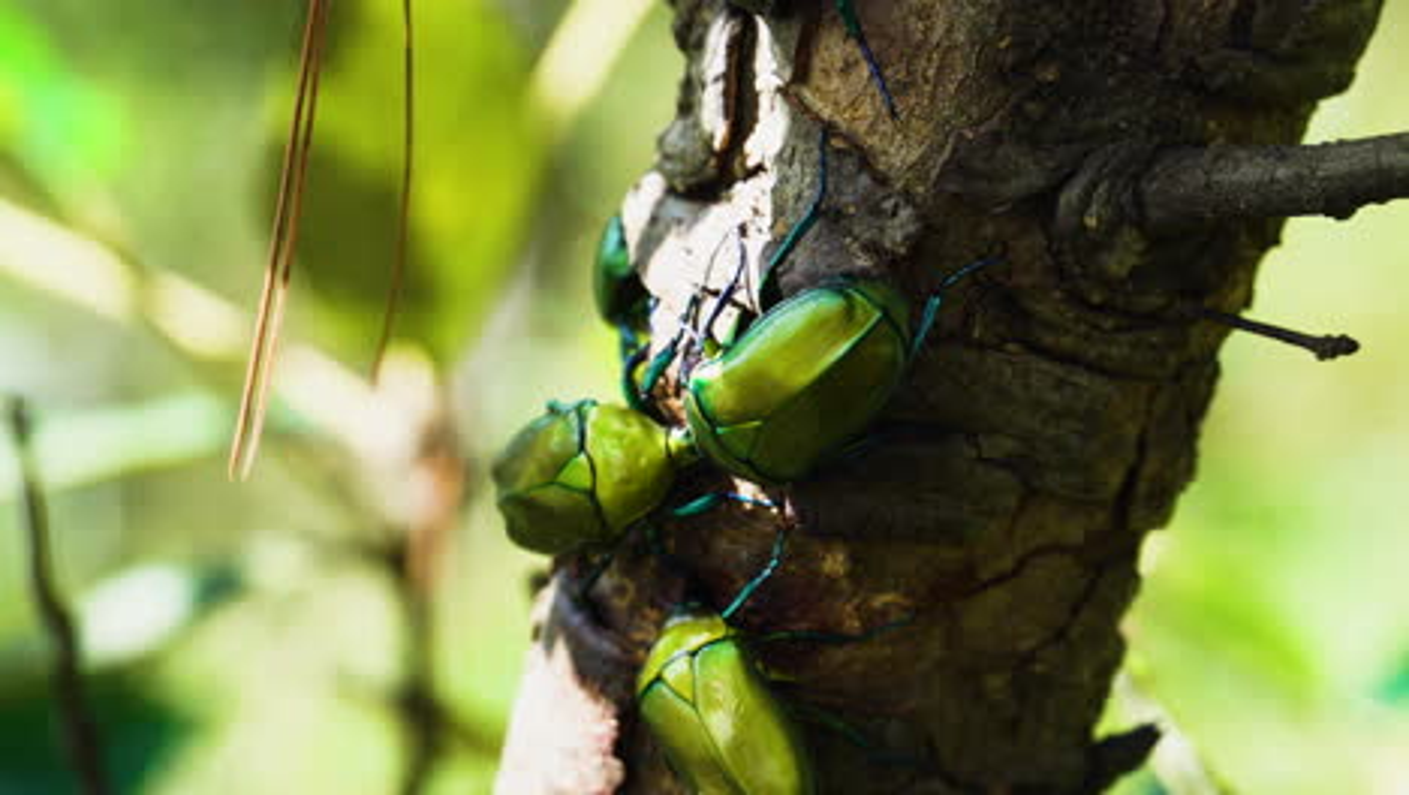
[INFO] object length the thin twig @ [1290, 335]: 1.4 cm
[INFO] camera depth of the thin twig @ [1290, 335]: 15.9 cm
